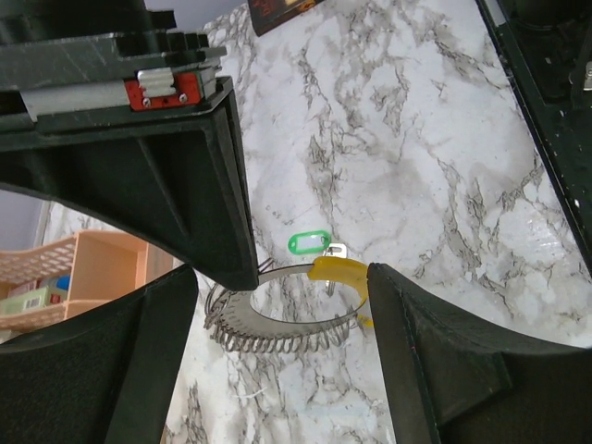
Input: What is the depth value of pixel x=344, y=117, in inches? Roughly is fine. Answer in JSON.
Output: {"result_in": 16}
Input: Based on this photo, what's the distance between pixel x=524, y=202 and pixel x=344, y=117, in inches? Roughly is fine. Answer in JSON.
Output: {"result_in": 8}
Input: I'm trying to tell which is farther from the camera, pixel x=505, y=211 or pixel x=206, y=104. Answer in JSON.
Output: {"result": "pixel x=505, y=211"}
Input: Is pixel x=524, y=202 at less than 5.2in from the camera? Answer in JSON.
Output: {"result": false}
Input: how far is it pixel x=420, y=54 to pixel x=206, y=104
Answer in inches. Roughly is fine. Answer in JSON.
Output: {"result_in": 15}
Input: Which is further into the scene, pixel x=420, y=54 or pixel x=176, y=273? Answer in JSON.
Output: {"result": "pixel x=420, y=54"}
